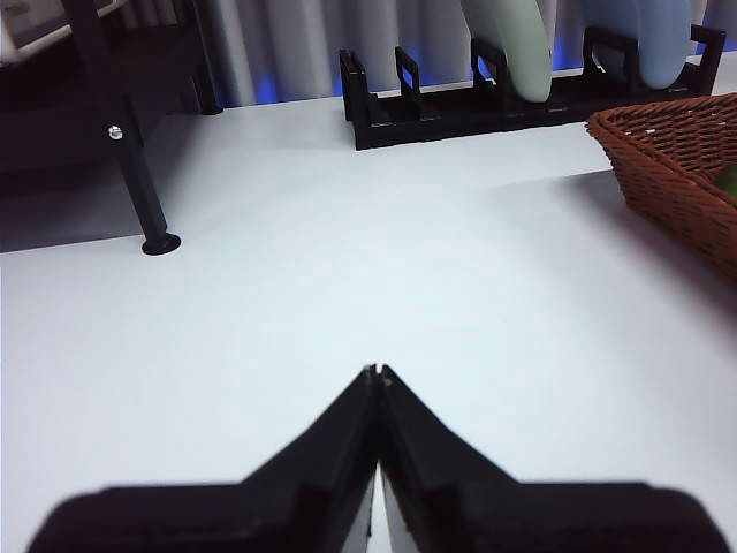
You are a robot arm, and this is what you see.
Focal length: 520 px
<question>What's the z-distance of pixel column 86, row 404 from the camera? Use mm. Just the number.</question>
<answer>272</answer>
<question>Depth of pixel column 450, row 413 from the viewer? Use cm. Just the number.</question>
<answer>25.3</answer>
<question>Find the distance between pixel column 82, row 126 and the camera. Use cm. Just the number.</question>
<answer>33.4</answer>
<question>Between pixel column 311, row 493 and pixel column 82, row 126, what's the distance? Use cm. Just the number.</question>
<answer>34.9</answer>
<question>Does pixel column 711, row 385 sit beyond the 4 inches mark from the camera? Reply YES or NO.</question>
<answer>YES</answer>
